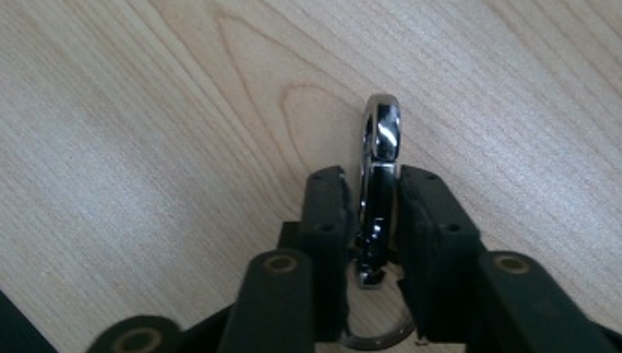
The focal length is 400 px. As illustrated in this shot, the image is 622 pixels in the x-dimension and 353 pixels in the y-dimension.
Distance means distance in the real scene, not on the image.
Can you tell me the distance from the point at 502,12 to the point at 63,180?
0.132 metres

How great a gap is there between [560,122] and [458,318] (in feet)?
0.221

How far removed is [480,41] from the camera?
0.108 m

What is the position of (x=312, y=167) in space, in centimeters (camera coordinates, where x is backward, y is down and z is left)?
(-11.2, -0.3, -0.1)

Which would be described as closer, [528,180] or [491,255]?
[491,255]

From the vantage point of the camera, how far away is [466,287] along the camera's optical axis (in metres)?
0.071

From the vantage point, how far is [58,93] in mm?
119

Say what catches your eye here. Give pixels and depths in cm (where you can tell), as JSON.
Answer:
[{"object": "shiny chrome clip", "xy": [377, 185], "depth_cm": 8.6}, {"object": "thin metal ring", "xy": [371, 331]}]

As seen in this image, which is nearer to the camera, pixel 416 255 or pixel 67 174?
pixel 416 255

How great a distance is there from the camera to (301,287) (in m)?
0.063

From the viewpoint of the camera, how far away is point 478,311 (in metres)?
0.067

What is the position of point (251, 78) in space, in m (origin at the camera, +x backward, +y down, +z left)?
(-0.114, -0.027, 0.016)

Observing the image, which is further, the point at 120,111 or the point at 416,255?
the point at 120,111

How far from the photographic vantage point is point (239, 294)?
0.062 meters

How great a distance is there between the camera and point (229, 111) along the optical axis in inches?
4.51

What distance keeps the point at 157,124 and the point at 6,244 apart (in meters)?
0.056

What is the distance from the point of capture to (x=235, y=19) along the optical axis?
0.375 feet
